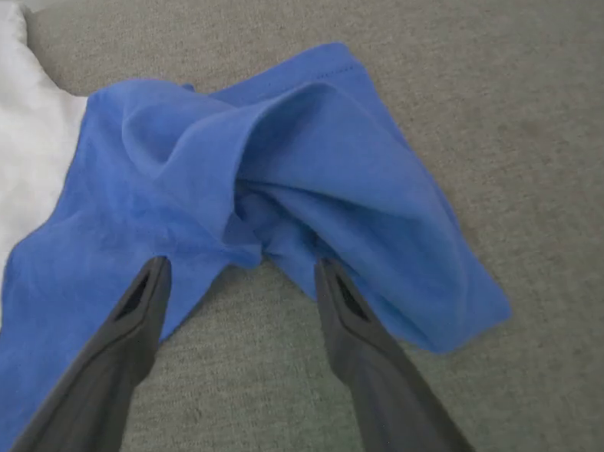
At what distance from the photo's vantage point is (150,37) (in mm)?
223

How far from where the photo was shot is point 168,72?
20.5 centimetres

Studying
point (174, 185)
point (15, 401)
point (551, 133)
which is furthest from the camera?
point (551, 133)

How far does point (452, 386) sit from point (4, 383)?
0.549 feet

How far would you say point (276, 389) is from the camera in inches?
5.32

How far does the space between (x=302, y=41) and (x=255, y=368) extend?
0.167m

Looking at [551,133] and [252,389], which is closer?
[252,389]

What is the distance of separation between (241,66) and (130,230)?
109mm

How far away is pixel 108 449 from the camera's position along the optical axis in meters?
0.062

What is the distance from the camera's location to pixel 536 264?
149 mm

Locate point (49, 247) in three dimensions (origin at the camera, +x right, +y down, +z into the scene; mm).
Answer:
(-111, 10, 152)

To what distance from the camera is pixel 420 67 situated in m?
0.190

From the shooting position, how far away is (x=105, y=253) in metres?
0.150

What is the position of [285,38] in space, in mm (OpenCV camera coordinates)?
(-9, -104, 208)

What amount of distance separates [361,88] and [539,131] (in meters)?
0.076

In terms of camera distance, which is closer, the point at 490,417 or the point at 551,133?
the point at 490,417

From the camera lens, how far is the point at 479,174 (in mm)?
164

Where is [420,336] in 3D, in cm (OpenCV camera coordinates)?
(3.9, 3.7, 13.4)

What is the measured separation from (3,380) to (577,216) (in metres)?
0.232

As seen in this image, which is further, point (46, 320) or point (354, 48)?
point (354, 48)

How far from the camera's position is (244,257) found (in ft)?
0.469

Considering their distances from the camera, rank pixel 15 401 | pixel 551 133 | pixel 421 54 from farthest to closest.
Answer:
1. pixel 421 54
2. pixel 551 133
3. pixel 15 401

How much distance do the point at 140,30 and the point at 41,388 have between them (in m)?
0.215
